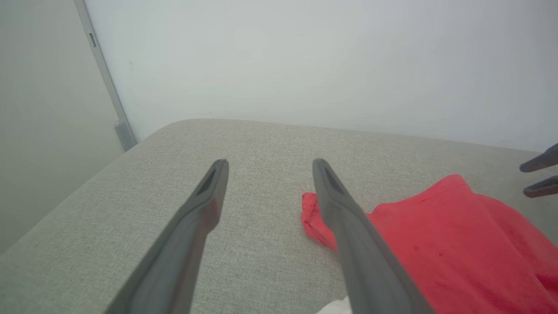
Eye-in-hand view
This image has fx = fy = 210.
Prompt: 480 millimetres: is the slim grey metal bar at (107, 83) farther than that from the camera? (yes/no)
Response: Yes.

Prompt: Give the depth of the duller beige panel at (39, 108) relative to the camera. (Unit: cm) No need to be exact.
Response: Roughly 50 centimetres.

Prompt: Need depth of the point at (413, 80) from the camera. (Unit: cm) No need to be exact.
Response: Depth: 52 centimetres.

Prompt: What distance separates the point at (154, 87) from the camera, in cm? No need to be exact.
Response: Maybe 68 centimetres.

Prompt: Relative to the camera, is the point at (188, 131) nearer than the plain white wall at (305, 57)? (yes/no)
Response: Yes.

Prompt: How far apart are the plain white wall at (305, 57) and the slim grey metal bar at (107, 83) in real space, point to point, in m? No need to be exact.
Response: Looks like 0.64 metres.

